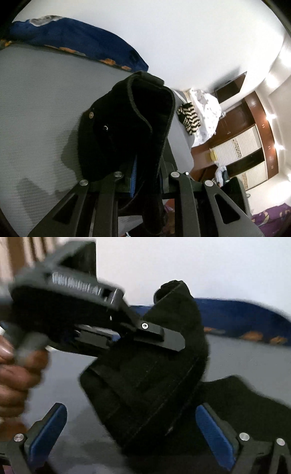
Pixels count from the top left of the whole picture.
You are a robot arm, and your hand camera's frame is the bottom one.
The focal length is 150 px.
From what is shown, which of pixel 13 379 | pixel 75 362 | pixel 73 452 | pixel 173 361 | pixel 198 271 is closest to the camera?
pixel 13 379

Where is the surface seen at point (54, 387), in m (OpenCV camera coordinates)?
(-0.235, 0.084, 0.339)

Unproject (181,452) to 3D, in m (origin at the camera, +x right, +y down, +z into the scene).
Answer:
(0.052, 0.130, 0.173)

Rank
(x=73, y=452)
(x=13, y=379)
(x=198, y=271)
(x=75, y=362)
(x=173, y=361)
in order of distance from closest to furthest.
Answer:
(x=13, y=379) → (x=173, y=361) → (x=73, y=452) → (x=75, y=362) → (x=198, y=271)

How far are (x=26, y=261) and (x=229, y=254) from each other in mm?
1129

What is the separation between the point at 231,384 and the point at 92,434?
270 millimetres

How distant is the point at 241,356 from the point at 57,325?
0.422 meters

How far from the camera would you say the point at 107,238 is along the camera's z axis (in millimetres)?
624

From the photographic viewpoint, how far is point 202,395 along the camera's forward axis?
259 millimetres

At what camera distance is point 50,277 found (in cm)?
7.4

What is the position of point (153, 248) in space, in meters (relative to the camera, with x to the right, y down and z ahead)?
(0.045, -0.467, 0.554)

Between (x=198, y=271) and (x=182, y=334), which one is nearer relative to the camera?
(x=182, y=334)

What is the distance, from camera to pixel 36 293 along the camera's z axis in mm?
75

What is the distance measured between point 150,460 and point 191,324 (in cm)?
17.8

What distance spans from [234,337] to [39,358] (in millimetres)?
539

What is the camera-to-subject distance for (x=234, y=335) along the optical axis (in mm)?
456

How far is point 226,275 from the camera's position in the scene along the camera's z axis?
0.458 m

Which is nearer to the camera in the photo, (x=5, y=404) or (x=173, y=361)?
(x=5, y=404)

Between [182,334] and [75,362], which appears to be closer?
[182,334]

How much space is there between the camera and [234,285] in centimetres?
45.9

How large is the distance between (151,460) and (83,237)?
1091 millimetres

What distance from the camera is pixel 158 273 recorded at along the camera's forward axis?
60.6 centimetres

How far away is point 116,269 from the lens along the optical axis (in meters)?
0.702
